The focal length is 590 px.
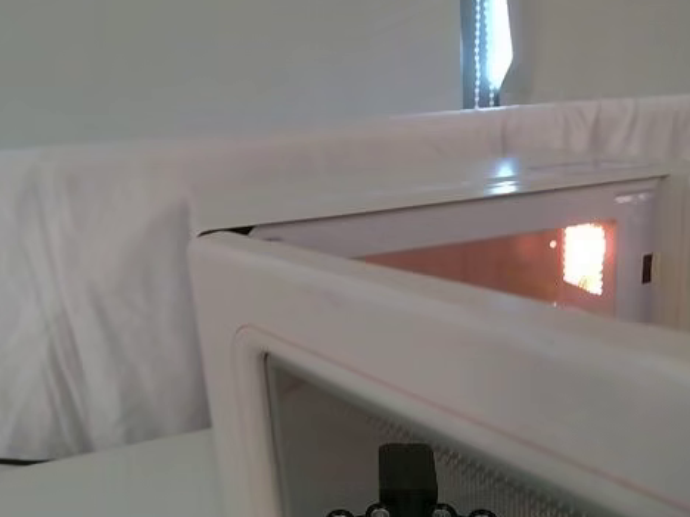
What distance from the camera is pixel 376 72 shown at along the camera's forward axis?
91.2 centimetres

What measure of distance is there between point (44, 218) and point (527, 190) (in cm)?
47.8

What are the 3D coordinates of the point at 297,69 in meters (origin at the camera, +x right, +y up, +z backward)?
(-0.072, 0.285, -0.881)

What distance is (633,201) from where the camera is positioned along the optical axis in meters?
0.404

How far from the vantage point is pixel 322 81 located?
89.4cm

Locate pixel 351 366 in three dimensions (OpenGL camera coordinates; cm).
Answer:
(0.3, -4.4, -23.8)

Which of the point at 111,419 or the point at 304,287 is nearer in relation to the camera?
the point at 304,287

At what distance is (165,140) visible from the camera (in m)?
0.641

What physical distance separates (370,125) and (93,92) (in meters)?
0.398

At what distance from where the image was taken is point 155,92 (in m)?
0.831

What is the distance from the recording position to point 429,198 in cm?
36.9

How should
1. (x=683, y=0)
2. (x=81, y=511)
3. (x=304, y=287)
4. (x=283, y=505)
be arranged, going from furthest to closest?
(x=683, y=0)
(x=81, y=511)
(x=283, y=505)
(x=304, y=287)

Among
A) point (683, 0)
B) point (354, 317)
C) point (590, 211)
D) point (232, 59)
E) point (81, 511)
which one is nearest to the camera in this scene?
point (354, 317)

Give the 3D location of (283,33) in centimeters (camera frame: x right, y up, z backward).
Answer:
(-9.0, 33.4, -86.4)

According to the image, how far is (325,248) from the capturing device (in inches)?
13.52

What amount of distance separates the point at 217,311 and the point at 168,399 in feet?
1.284

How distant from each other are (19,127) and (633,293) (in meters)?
0.766

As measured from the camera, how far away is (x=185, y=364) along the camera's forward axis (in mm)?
671

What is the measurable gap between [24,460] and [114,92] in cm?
48.1

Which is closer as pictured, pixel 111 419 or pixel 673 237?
pixel 673 237

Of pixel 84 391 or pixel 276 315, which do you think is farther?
pixel 84 391

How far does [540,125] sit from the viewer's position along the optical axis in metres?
0.736

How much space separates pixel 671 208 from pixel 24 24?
2.570ft
